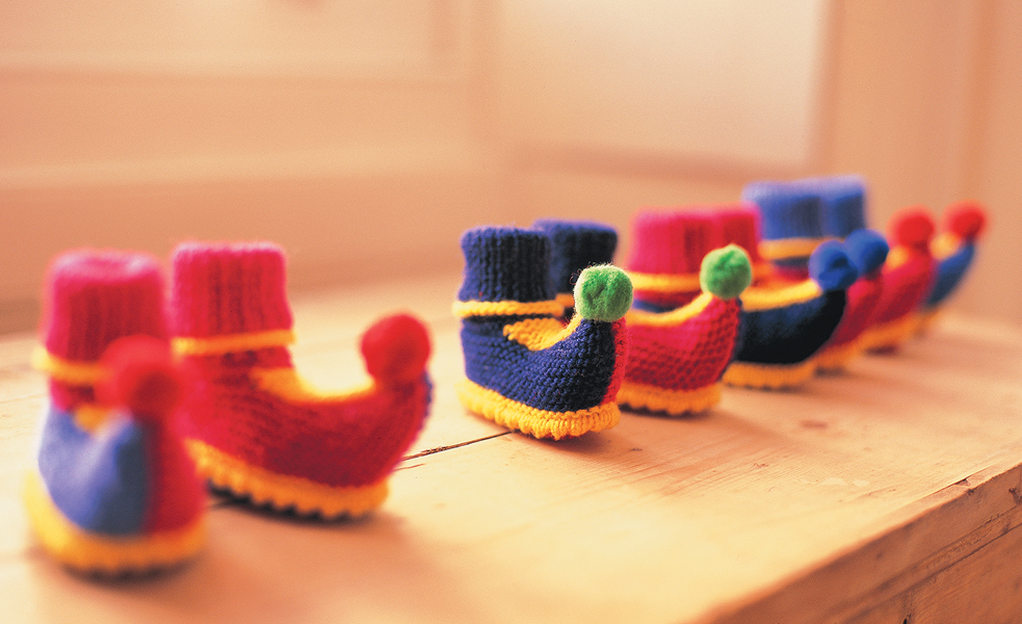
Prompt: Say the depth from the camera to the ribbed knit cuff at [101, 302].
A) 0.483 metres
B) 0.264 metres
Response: A

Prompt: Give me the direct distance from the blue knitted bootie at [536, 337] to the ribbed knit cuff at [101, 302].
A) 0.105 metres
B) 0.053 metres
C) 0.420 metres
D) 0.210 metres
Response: D

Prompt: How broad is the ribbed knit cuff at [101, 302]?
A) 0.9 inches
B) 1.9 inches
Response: B

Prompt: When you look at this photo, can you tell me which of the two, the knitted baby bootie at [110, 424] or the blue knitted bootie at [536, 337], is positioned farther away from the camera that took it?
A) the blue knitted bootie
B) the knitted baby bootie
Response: A

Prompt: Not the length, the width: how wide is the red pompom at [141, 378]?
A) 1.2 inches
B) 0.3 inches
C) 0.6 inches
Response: A

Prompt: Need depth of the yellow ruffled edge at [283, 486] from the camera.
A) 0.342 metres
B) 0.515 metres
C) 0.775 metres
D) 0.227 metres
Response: B

